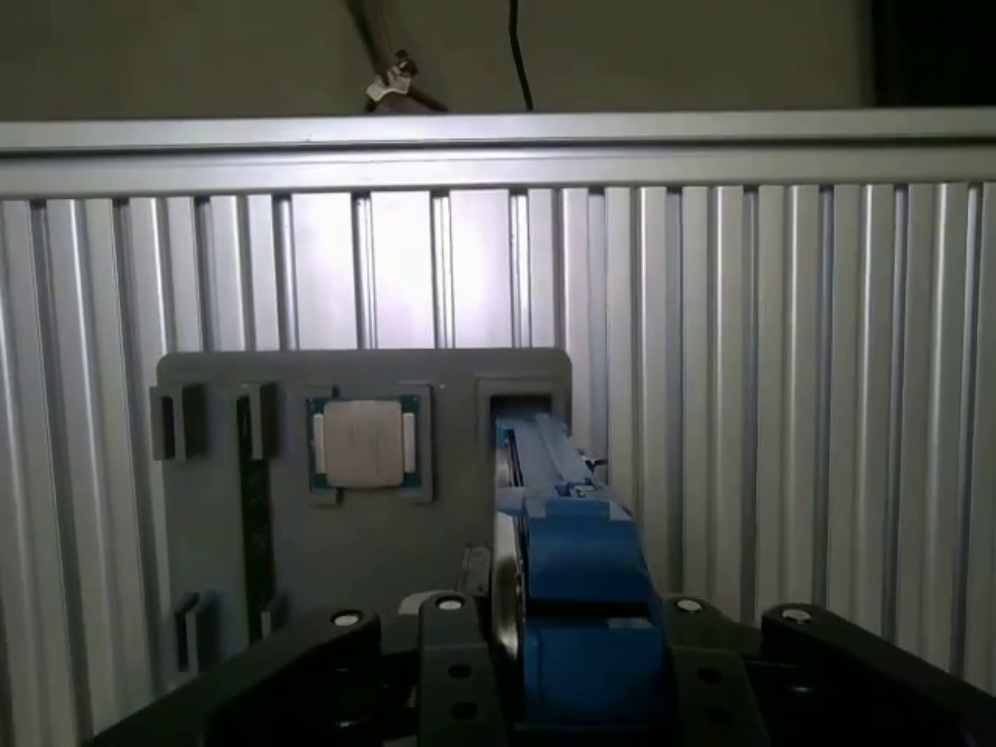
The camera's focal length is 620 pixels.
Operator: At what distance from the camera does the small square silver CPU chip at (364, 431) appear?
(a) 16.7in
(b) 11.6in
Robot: b
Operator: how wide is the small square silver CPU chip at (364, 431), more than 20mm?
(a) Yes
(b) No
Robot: a
